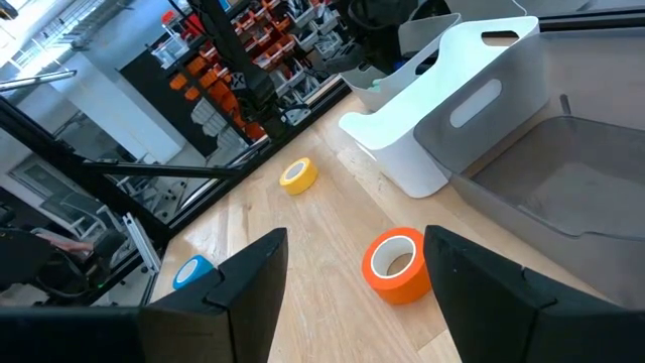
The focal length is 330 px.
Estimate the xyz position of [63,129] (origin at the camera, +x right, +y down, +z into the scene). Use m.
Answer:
(-3.321, -0.691, 4.123)

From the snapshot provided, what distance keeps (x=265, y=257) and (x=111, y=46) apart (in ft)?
15.570

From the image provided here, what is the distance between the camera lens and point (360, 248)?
347mm

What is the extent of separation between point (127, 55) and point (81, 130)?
1211 mm

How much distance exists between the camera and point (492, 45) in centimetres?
37.0

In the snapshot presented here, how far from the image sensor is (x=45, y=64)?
3.805m

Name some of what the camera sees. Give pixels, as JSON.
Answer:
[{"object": "orange roll", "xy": [396, 264]}]

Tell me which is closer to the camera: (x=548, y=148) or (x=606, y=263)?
(x=606, y=263)

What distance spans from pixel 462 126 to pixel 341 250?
0.586 feet

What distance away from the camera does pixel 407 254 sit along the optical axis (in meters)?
0.296

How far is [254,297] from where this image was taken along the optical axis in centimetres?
7.1

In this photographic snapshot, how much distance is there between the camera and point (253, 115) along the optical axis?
0.689 meters

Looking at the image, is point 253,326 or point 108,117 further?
point 108,117

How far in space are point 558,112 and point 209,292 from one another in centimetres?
35.1

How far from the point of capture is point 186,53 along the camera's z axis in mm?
2550

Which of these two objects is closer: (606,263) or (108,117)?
(606,263)

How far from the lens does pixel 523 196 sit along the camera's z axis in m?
0.270

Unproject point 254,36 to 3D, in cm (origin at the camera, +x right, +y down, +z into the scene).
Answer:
(-46.5, -98.8, 218.3)
